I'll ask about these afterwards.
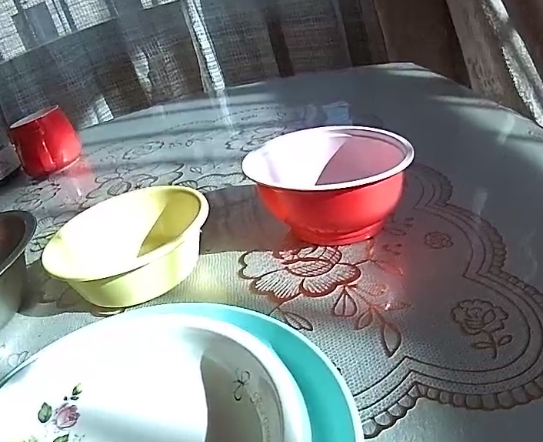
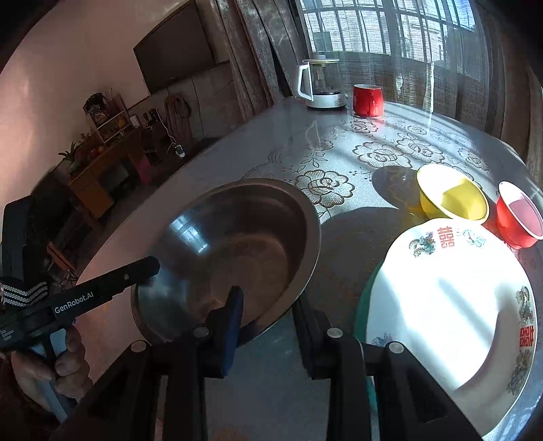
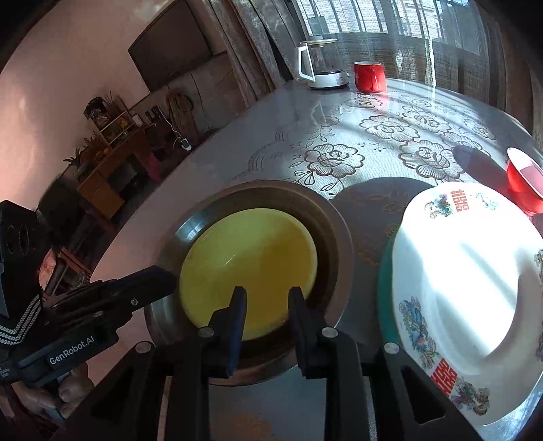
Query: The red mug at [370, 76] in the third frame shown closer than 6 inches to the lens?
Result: No.
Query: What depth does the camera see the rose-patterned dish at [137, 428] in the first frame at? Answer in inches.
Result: The camera depth at the rose-patterned dish at [137, 428] in the first frame is 7.5 inches.
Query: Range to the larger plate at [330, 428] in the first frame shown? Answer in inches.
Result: The range from the camera to the larger plate at [330, 428] in the first frame shown is 6.8 inches.
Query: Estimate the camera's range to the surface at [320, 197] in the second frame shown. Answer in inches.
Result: Along the camera's viewing axis, the surface at [320, 197] in the second frame shown is 10.9 inches out.
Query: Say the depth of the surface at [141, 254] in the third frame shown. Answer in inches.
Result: The camera sees the surface at [141, 254] in the third frame shown at a depth of 11.3 inches.
